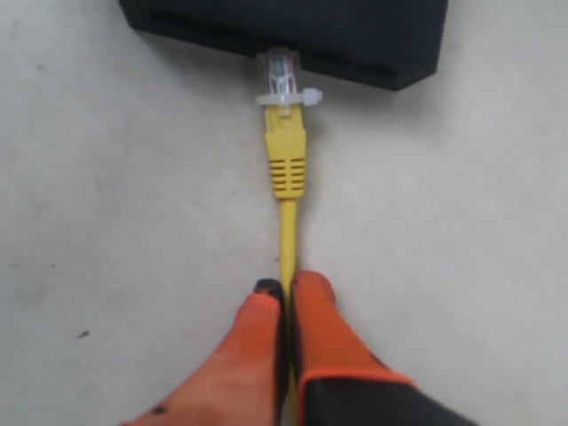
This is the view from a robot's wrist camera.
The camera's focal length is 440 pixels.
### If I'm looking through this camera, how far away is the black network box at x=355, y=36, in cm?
Roughly 11.1 cm from the viewpoint.

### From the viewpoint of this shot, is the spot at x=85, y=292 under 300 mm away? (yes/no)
Yes.

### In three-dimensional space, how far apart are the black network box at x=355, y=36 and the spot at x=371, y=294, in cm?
roughly 7.5 cm

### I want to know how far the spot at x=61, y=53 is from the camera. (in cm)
Depth: 12.0 cm.

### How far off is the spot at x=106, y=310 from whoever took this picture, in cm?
About 12.2 cm.

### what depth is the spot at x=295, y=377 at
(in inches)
I'd estimate 4.4 in.

